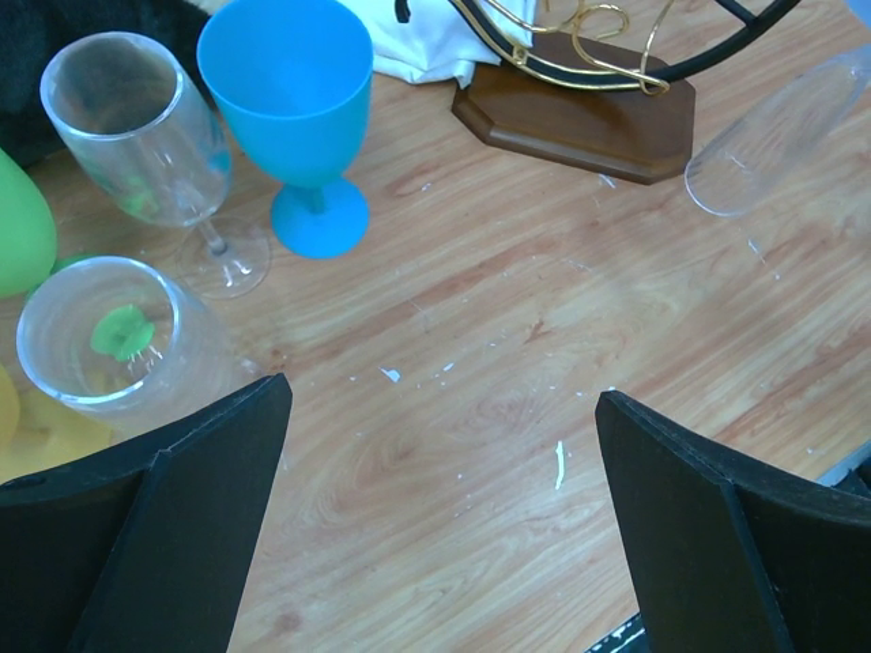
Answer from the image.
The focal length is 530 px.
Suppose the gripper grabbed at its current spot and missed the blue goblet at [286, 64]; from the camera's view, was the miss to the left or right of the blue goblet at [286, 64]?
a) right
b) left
a)
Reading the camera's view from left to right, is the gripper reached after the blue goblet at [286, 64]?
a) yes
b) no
a)
